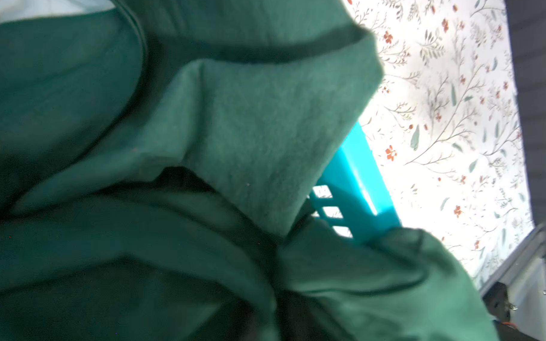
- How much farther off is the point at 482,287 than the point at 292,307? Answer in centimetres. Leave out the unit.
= 25.9
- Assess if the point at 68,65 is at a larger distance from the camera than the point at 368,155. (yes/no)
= yes
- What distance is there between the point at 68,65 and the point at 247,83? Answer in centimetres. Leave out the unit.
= 11.5
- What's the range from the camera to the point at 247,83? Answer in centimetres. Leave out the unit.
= 6.1
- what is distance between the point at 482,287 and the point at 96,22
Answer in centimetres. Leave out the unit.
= 54.9
